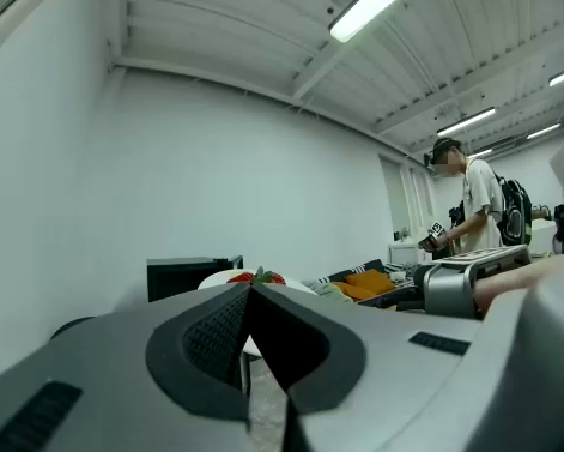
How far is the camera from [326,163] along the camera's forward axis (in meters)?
2.233

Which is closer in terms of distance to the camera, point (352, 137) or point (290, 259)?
point (290, 259)

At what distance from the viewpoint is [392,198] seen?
337.1cm

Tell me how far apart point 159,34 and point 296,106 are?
5.655ft

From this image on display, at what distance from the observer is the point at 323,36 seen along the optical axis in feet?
3.798

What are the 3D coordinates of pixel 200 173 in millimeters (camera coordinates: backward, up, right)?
(-1326, 423, -659)

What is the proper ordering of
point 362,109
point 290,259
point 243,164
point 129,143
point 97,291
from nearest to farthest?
1. point 97,291
2. point 129,143
3. point 243,164
4. point 290,259
5. point 362,109

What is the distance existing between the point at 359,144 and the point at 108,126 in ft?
11.062

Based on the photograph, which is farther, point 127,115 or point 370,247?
point 370,247

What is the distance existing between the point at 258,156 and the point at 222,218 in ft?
2.346

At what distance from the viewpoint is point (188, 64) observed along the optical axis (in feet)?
3.598

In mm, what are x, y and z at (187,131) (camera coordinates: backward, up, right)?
(-1260, 799, -793)

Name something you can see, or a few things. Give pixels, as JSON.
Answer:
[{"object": "plate", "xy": [223, 277]}]

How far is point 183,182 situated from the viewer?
48.99 inches

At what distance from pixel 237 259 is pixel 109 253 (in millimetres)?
909

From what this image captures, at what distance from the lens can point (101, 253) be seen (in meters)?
0.879

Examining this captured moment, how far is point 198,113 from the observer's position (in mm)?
1315

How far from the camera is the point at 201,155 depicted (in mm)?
1333
